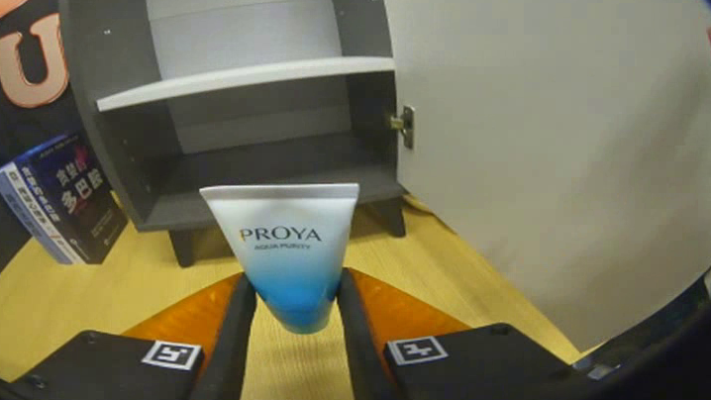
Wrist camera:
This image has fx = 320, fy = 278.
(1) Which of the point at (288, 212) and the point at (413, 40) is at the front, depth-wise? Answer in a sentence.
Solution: Between the point at (288, 212) and the point at (413, 40), the one that comes first in depth is the point at (288, 212).
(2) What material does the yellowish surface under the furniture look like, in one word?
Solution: Wood
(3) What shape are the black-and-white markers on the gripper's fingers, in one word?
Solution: Square
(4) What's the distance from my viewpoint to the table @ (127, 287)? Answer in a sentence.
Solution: The table @ (127, 287) has a depth from the camera of 368 millimetres.
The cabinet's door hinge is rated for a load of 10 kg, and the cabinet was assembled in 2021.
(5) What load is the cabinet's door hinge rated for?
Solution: The cabinet's door hinge is rated for a load of 10 kg.
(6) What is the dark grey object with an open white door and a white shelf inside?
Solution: A small cabinet
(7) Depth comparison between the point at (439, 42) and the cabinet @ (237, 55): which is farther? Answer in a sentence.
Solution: Comparing the cabinet @ (237, 55) and the point at (439, 42), the more distant object is the cabinet @ (237, 55).
